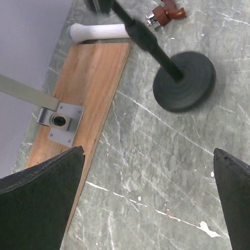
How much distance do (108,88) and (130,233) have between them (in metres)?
0.307

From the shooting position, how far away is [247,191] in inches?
3.43

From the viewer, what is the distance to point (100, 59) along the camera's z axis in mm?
570

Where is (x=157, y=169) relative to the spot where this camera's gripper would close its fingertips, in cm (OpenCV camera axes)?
(4.4, 6.2, 25.5)

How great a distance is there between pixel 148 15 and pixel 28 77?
412 mm

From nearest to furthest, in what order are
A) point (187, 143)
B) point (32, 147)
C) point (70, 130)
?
point (187, 143) < point (70, 130) < point (32, 147)

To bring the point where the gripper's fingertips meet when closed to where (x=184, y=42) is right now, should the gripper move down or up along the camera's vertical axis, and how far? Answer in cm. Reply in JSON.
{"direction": "up", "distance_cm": 18.5}

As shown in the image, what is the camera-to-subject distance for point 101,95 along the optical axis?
1.738 ft

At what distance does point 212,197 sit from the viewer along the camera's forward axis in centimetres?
33.1

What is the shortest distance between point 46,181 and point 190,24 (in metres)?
0.444

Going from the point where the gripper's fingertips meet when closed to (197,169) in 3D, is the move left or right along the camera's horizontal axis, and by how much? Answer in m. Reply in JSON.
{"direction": "right", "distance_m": 0.104}

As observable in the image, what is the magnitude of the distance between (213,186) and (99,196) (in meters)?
0.238

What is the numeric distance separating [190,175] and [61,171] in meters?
0.285

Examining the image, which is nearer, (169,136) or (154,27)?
(169,136)

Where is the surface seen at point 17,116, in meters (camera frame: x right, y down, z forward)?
(-0.306, -0.023, 0.699)

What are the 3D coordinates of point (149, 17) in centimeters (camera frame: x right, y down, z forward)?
(5.4, -22.8, 47.7)

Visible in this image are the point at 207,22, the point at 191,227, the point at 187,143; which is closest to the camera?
the point at 191,227

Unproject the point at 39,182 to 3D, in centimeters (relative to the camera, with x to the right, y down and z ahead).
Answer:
(-3.5, 2.4, 10.0)

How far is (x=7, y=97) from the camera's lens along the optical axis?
0.673 metres

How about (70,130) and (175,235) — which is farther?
(70,130)

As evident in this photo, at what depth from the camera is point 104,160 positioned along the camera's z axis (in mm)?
488

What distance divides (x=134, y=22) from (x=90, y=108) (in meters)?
0.311

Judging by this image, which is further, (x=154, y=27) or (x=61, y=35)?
(x=61, y=35)

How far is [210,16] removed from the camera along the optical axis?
42.2 cm

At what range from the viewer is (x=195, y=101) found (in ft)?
1.107

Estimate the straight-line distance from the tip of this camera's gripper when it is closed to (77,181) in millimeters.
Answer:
47

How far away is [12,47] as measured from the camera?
66.7 cm
